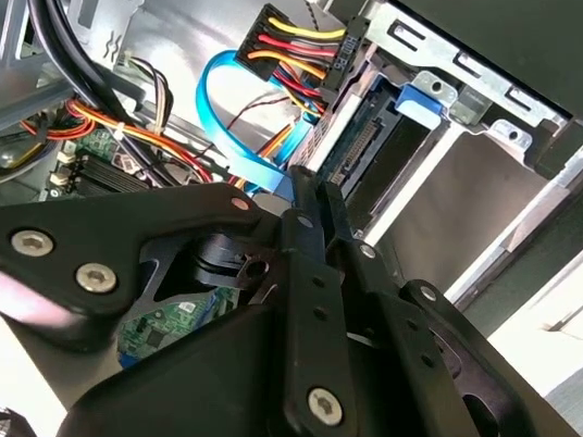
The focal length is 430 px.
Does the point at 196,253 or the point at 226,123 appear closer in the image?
the point at 196,253

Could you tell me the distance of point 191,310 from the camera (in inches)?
15.43

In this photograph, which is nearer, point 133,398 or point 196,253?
point 133,398

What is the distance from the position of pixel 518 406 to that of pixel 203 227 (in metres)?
0.078

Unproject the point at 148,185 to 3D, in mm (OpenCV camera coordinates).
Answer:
(-109, -25, 324)

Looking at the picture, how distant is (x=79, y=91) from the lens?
213 millimetres

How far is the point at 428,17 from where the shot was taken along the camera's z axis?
133 millimetres

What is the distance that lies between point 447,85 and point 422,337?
0.102 meters

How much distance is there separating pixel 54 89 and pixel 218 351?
0.257m

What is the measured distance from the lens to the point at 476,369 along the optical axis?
99mm

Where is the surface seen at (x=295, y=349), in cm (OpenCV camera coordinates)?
(0.1, 2.2, 7.2)

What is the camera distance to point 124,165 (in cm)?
30.4

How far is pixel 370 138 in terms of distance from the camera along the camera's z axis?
0.569 ft

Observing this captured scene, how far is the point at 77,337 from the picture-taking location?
0.067m

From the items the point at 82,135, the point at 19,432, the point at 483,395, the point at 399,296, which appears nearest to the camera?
the point at 483,395

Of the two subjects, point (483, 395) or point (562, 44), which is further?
point (562, 44)

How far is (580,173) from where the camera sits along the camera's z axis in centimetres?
15.9

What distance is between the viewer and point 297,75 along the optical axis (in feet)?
0.650

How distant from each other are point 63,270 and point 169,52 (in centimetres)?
27.2

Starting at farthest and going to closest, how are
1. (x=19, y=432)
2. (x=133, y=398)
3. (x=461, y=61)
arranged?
(x=19, y=432) > (x=461, y=61) > (x=133, y=398)

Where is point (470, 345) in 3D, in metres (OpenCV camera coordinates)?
(0.042, 0.030, 0.102)

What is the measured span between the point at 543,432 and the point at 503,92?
0.353 feet
